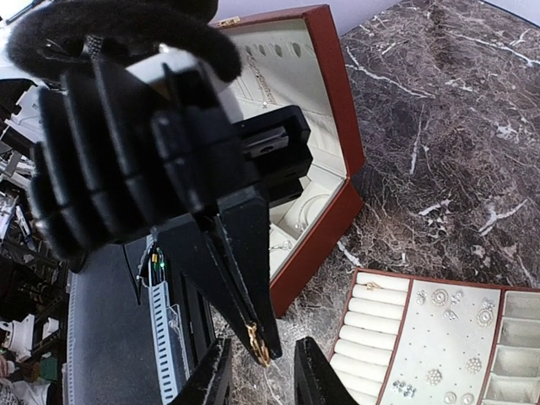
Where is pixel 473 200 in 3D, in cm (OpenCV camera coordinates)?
(23.0, -0.3, 25.6)

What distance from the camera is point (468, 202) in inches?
10.18

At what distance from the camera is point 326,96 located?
0.234m

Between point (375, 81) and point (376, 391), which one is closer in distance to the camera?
point (376, 391)

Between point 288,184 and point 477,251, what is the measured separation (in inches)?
8.91

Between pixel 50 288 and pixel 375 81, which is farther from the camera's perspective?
pixel 50 288

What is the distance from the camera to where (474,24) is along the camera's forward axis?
34.5 centimetres

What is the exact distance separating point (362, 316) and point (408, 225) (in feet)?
0.369

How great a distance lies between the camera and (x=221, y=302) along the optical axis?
111mm

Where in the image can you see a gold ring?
[371,286]

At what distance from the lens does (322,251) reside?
31.8 cm

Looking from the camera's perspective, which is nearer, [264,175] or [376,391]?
[264,175]

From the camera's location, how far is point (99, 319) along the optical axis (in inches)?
20.59

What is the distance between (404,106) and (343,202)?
187mm

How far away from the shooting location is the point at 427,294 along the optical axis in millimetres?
227

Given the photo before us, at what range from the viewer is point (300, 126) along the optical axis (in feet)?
0.381

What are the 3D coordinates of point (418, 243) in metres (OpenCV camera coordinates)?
(0.166, 0.043, 0.275)

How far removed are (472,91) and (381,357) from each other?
0.356m
